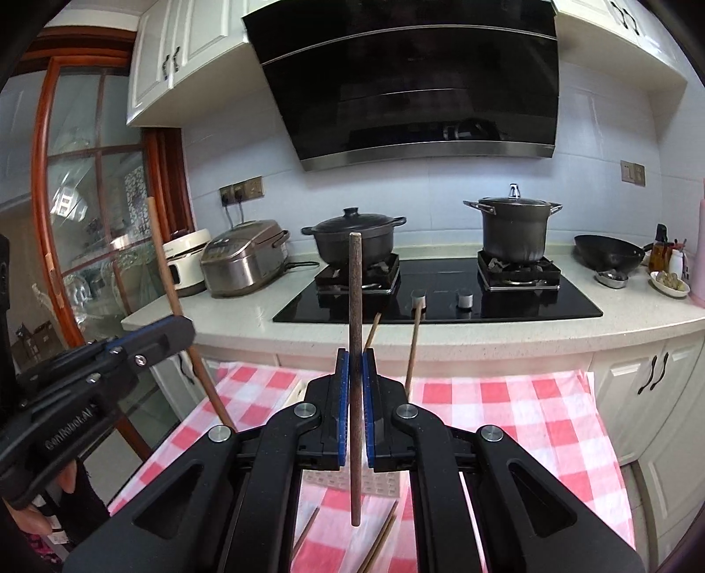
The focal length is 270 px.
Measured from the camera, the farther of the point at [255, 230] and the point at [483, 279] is the point at [255, 230].
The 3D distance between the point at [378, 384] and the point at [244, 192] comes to 122.2 centimetres.
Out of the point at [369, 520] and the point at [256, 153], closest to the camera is the point at [369, 520].
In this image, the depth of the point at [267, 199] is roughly 109.4 centimetres.
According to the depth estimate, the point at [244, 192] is 110.3 centimetres from the camera.
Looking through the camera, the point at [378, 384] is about 9.8 centimetres away.
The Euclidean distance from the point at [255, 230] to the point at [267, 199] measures 30.2 centimetres.
